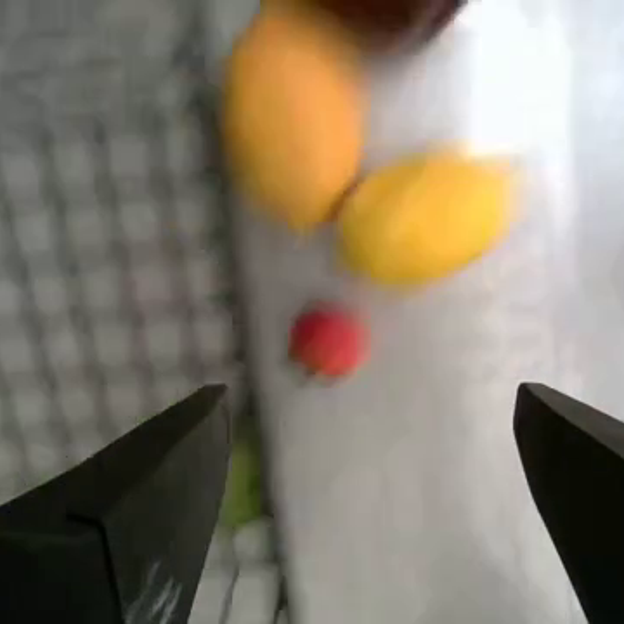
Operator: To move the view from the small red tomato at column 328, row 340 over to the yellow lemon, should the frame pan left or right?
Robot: Right
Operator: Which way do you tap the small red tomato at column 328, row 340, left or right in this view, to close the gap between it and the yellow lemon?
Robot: Right
